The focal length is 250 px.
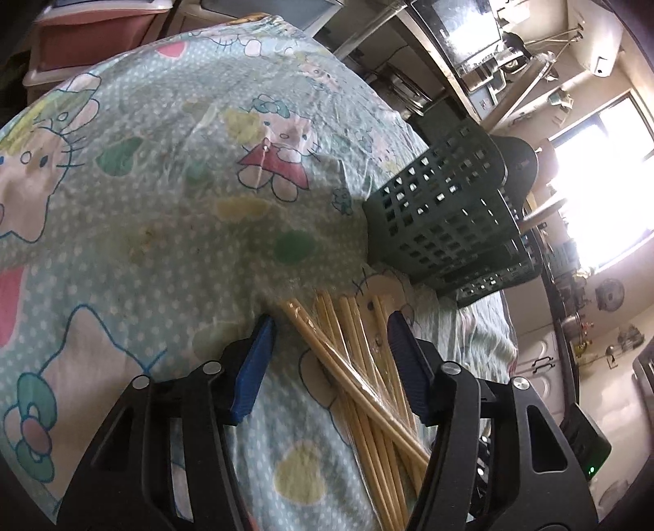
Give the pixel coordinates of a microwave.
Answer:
[469, 24]

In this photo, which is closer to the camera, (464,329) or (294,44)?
(464,329)

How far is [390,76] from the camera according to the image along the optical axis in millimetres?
712

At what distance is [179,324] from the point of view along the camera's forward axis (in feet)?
0.282

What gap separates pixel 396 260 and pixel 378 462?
148 mm

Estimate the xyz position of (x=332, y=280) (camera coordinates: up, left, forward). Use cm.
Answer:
(-1.1, -0.4, 15.1)

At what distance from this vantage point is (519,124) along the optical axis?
52.53 inches

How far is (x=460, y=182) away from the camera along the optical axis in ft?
0.464

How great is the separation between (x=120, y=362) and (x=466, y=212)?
7.75 inches

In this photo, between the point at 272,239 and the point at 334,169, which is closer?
the point at 272,239

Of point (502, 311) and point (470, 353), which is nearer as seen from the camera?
point (470, 353)

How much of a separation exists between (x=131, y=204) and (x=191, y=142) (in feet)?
0.182

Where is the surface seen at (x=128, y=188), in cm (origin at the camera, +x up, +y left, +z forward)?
(3.5, 9.5, 9.0)

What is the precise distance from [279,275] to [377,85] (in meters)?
0.937

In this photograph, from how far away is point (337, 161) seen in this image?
20.8 cm

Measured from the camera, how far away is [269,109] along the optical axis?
7.17 inches

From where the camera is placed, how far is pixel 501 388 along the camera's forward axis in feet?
0.202

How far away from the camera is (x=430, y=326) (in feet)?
0.693
